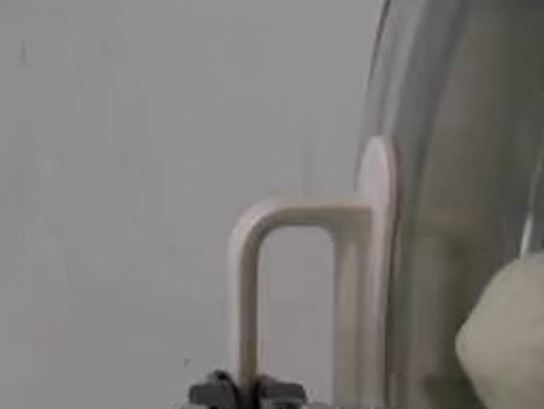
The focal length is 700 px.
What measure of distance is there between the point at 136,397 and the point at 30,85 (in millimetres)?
250

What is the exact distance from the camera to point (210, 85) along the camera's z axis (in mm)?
526

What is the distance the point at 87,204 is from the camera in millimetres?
518

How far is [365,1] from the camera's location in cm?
53.4

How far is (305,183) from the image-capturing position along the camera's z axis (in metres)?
0.531

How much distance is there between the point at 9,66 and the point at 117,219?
5.54 inches

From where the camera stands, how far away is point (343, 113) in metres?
0.533

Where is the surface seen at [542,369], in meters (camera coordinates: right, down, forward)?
(0.100, 0.062, 0.267)

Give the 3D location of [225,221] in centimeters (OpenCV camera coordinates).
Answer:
(-3.6, 1.3, 52.8)

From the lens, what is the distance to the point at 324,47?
53.2 centimetres

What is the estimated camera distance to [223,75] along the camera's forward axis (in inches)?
20.75

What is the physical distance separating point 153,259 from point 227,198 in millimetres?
73

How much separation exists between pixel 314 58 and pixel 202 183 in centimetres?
12.6

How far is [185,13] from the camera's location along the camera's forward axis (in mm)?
525

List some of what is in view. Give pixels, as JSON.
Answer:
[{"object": "cream-white handle", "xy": [246, 293]}]
